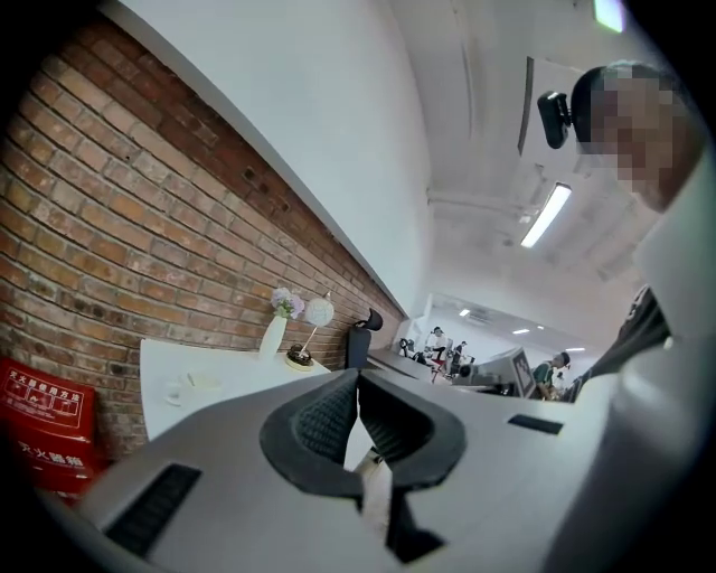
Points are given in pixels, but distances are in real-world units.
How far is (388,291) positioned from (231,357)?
1389mm

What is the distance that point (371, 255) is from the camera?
110.5cm

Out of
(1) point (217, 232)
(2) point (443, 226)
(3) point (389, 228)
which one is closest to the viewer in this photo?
(1) point (217, 232)

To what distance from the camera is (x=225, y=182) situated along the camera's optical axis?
411mm

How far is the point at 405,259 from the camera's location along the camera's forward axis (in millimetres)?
1799

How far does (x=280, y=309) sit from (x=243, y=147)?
0.61 m

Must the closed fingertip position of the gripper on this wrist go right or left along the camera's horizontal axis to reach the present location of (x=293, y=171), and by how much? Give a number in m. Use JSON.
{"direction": "left", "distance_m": 0.221}

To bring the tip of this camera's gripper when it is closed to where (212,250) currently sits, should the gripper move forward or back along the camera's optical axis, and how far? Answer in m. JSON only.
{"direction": "forward", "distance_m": 0.333}

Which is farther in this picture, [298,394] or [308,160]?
[308,160]

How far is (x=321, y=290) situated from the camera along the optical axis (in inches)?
38.82

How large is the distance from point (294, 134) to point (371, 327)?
52.10 inches

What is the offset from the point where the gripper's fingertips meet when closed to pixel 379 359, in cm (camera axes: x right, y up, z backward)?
(21.6, -73.6, -159.8)

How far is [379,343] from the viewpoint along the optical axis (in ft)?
7.78

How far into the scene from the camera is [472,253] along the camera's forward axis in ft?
10.57

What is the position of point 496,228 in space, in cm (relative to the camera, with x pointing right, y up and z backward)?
(228.9, 95.3, -228.3)

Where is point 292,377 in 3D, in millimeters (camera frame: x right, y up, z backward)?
(-278, -387, -633)

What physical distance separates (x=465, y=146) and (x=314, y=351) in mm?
2546

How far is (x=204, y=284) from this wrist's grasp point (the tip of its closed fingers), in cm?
62.0

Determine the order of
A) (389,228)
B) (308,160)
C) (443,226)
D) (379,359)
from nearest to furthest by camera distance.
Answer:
(308,160)
(389,228)
(379,359)
(443,226)

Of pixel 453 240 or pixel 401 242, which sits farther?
pixel 453 240

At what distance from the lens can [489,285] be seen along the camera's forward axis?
9.534 ft

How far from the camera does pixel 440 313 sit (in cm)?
483.7

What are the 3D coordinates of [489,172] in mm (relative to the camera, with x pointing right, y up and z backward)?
(1626, 1410, -1556)

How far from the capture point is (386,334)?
8.326 ft

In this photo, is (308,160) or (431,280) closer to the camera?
(308,160)

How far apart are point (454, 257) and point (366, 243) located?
3.13 meters

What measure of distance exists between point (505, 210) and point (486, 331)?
4.02m
